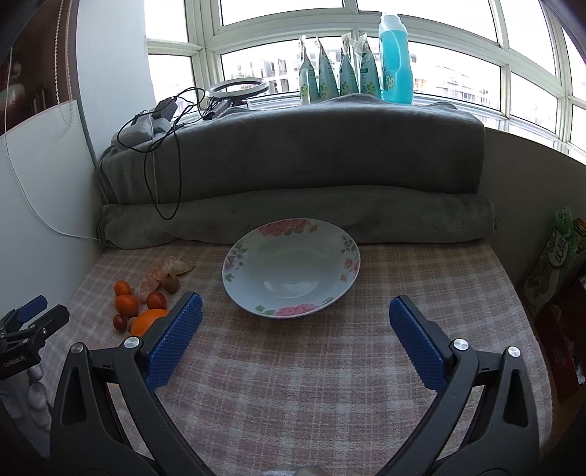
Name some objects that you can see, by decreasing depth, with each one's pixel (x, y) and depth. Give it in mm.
1. gray blanket: [369, 214], 323 mm
2. white floral bowl: [288, 268], 310 mm
3. gray blanket: [356, 139], 301 mm
4. brown round fruit: [170, 283], 293 mm
5. orange fruit: [121, 287], 276 mm
6. brown round fruit: [155, 300], 261 mm
7. orange fruit: [128, 306], 252 mm
8. brown round fruit: [119, 322], 235 mm
9. orange fruit: [141, 323], 197 mm

